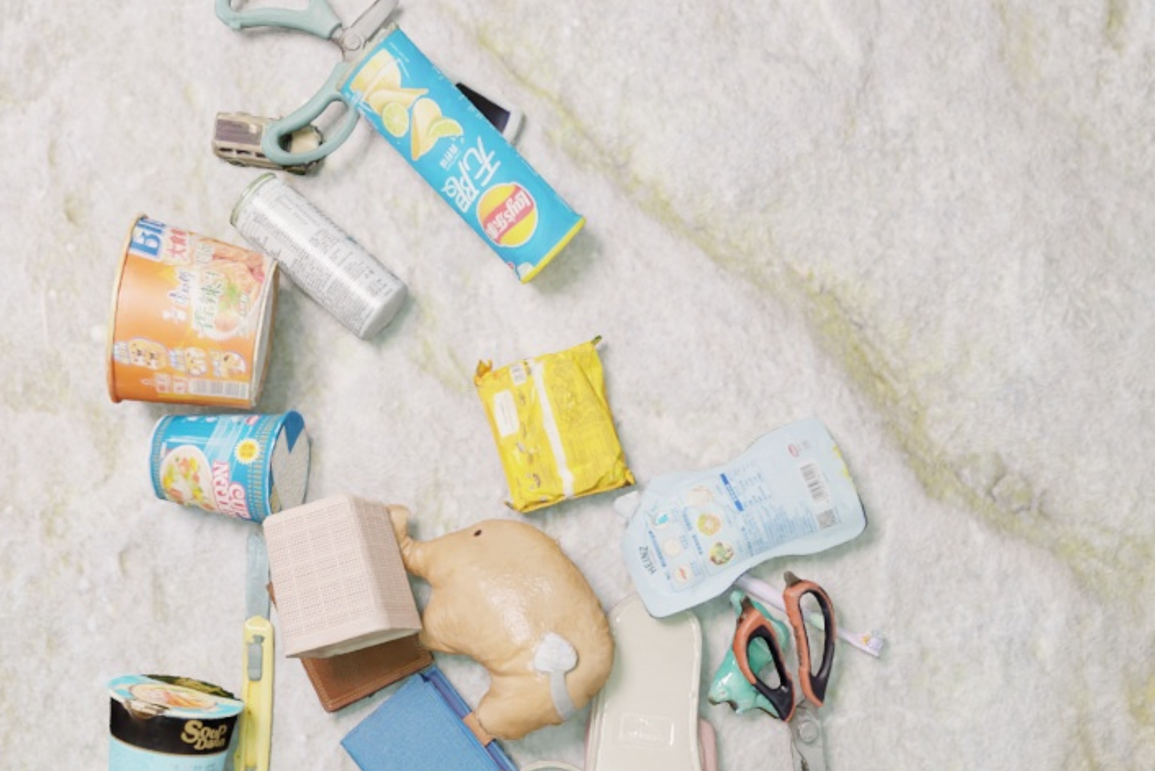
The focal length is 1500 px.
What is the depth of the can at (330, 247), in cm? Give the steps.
Opposite edges: (243, 191), (391, 321)
Physical size across the line of sight ≈ 15.9 cm
Size in pixels = √((391 - 243)² + (321 - 191)²) = 197 px
Depth = focal length × physical size / size in pixels = 1500 × 15.9 / 197 = 121.1 cm
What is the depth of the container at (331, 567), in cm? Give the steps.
Opposite edges: (318, 500), (357, 650)
Physical size across the line of sight ≈ 12.1 cm
Size in pixels = √((357 - 318)² + (650 - 500)²) = 155 px
Depth = focal length × physical size / size in pixels = 1500 × 12.1 / 155 = 117.1 cm
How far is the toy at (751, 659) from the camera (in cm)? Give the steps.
Opposite edges: (750, 601), (712, 704)
Physical size across the line of sight ≈ 8.8 cm
Size in pixels = √((750 - 712)² + (704 - 601)²) = 110 px
Depth = focal length × physical size / size in pixels = 1500 × 8.8 / 110 = 120.0 cm
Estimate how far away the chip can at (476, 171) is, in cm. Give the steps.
Opposite edges: (363, 55), (559, 255)
Physical size across the line of sight ≈ 21.9 cm
Size in pixels = √((559 - 363)² + (255 - 55)²) = 280 px
Depth = focal length × physical size / size in pixels = 1500 × 21.9 / 280 = 117.3 cm
